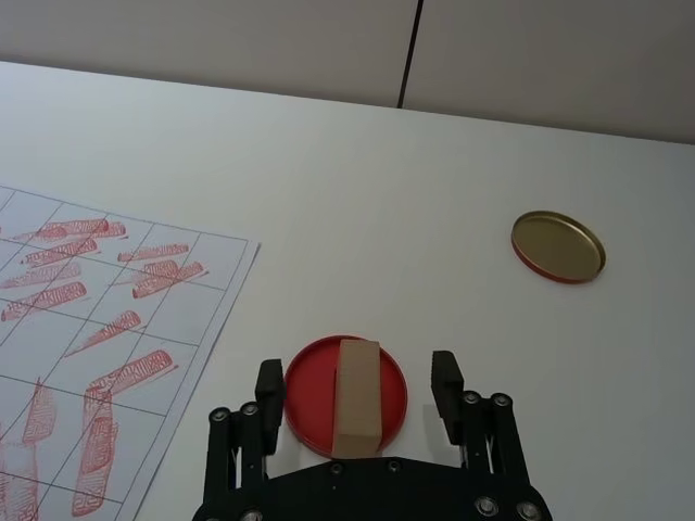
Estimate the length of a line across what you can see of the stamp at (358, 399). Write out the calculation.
True span ≈ 1.9 cm
Opposite edges: (335, 398), (380, 400)
Span in pixels = √((380 - 335)² + (400 - 398)²) = 45 px
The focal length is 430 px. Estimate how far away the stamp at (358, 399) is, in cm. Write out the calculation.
Distance from the camera = focal length × true span / span in pixels = 430 × 1.9 / 45 = 18.2 cm
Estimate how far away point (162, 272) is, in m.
0.262
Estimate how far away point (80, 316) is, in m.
0.237
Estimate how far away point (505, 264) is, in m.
0.299
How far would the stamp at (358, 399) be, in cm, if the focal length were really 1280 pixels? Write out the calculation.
Distance from the camera = focal length × true span / span in pixels = 1280 × 1.9 / 45 = 54.0 cm
